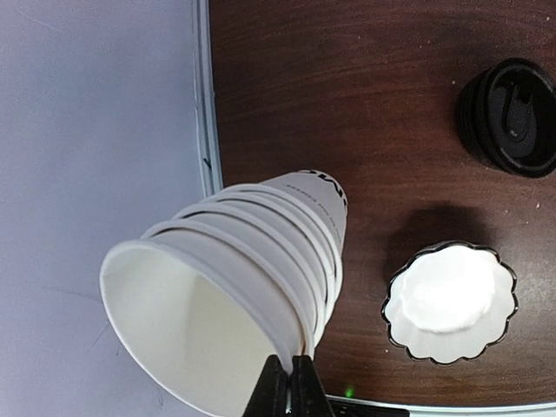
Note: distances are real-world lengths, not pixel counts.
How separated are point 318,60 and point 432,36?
123mm

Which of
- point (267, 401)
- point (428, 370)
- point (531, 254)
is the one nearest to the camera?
point (267, 401)

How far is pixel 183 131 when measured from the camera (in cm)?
37.1

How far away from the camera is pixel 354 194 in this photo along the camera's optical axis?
300 mm

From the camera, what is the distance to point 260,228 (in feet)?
0.341

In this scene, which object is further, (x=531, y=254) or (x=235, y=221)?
(x=531, y=254)

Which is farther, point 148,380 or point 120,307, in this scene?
point 148,380

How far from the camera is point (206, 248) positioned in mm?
85

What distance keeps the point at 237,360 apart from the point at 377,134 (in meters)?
0.241

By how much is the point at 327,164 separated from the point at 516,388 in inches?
15.64

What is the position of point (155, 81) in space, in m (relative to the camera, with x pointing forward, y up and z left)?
(0.317, 0.172, 0.164)

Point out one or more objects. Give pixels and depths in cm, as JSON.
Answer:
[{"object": "top cup", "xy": [174, 321], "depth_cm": 12.6}]

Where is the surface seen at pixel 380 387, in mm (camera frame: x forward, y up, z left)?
(344, -235, -131)

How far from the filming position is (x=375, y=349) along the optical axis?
0.334 metres

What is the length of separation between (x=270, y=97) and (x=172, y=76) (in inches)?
5.84

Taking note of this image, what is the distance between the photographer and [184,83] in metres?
0.361

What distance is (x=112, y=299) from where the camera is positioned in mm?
100

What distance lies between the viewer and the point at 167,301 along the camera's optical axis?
0.124 m
